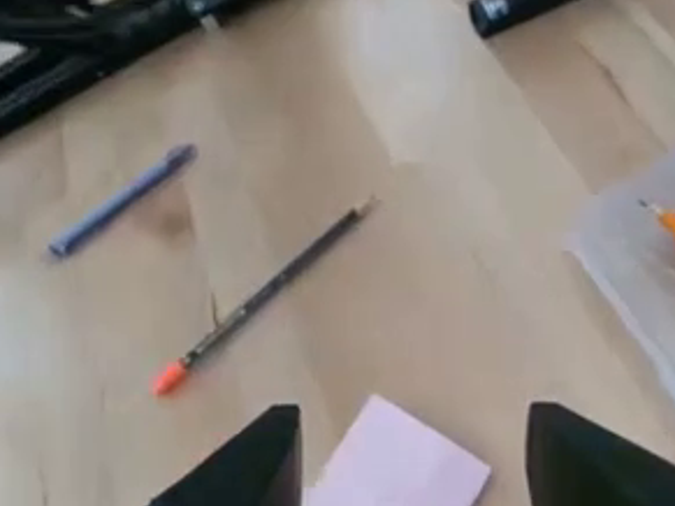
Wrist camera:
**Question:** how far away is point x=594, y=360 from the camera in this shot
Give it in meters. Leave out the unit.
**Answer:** 0.376

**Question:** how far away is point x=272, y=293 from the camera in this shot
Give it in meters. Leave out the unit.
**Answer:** 0.475

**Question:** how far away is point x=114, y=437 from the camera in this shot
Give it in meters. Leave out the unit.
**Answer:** 0.461

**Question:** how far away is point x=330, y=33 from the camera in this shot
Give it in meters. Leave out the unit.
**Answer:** 0.594

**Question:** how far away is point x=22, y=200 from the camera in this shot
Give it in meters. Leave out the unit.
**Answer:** 0.627

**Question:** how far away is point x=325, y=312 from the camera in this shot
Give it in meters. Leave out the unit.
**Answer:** 0.454

